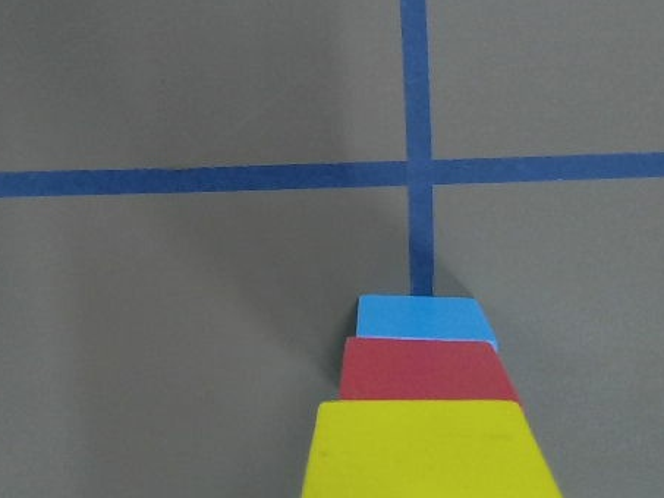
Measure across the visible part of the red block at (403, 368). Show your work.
Real size: about 4.9 cm
Endpoints: (343, 368), (505, 370)
Size in the image = sqrt((505 - 343)^2 + (370 - 368)^2) = 162 px
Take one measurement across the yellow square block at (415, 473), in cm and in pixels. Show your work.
Real size: about 5.1 cm
Endpoints: (307, 473), (548, 473)
Size in the image = 548 - 307 = 241 px
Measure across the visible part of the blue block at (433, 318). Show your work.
Real size: about 4.9 cm
Endpoints: (357, 312), (489, 324)
Size in the image = sqrt((489 - 357)^2 + (324 - 312)^2) = 133 px
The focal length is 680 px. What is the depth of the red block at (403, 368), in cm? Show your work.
Depth = focal length * real size / size in the image = 680 * 4.9 / 162 = 20.6 cm
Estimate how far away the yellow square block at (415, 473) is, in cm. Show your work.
Depth = focal length * real size / size in the image = 680 * 5.1 / 241 = 14.4 cm
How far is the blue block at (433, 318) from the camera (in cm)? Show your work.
Depth = focal length * real size / size in the image = 680 * 4.9 / 133 = 25.1 cm
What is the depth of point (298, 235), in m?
0.273
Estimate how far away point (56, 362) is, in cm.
27.9
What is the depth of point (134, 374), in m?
0.281
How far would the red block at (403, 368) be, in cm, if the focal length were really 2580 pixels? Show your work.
Depth = focal length * real size / size in the image = 2580 * 4.9 / 162 = 78.0 cm
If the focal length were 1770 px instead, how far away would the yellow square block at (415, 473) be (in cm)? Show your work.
Depth = focal length * real size / size in the image = 1770 * 5.1 / 241 = 37.5 cm
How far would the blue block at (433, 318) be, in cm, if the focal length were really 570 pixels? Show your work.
Depth = focal length * real size / size in the image = 570 * 4.9 / 133 = 21.0 cm
